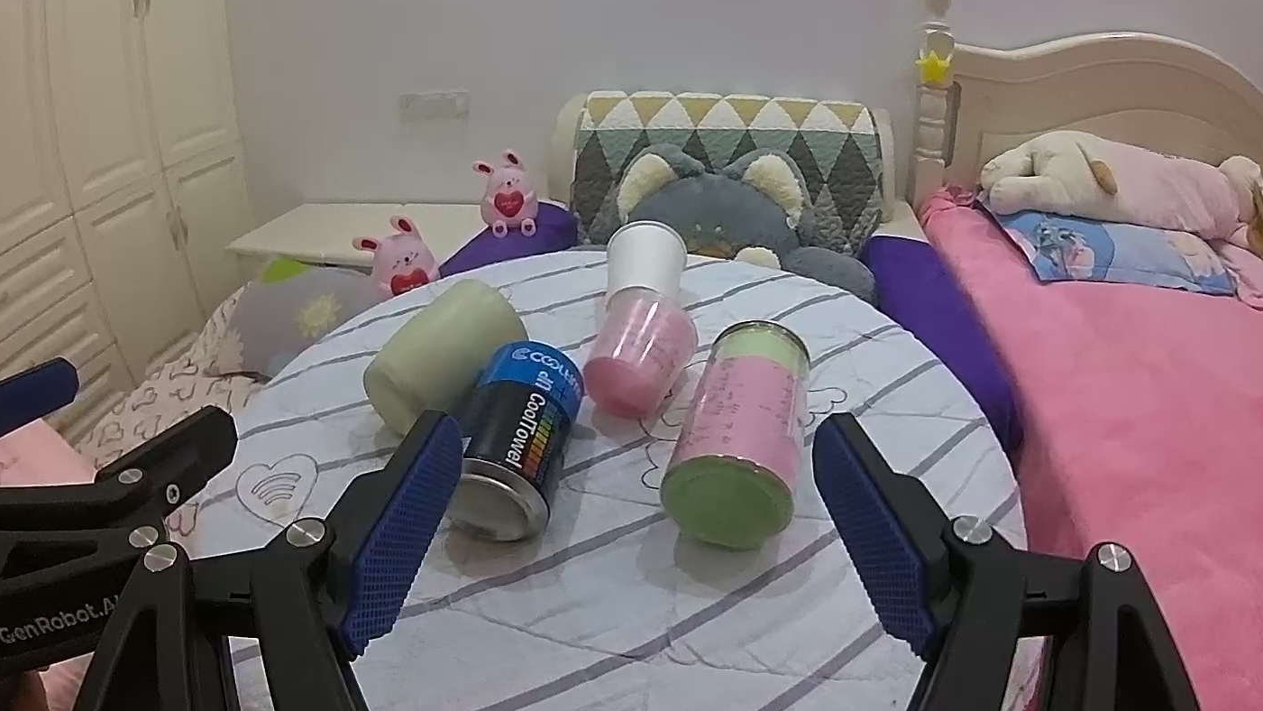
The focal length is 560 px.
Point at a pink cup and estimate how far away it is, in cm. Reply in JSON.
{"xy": [641, 358], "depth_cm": 34.8}
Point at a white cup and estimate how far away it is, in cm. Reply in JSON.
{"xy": [643, 259], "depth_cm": 46.3}
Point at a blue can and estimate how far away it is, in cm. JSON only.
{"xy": [515, 439], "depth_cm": 26.3}
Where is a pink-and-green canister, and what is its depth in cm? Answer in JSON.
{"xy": [736, 435], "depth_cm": 25.1}
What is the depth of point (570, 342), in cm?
44.6
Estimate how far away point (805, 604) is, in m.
0.222
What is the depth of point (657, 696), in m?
0.185
